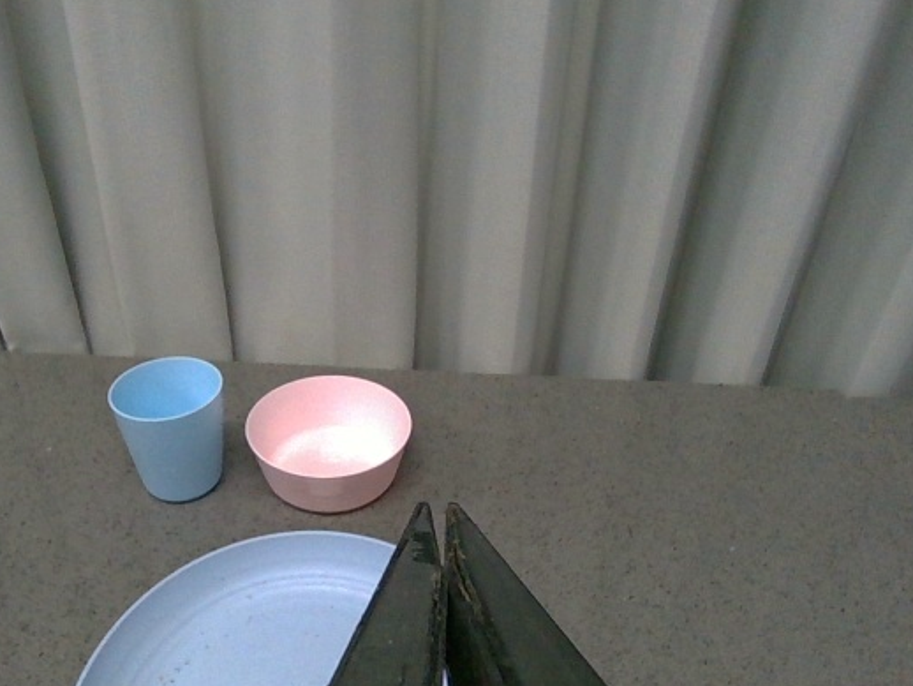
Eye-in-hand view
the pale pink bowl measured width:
11.2 cm.
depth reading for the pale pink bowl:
55.5 cm.
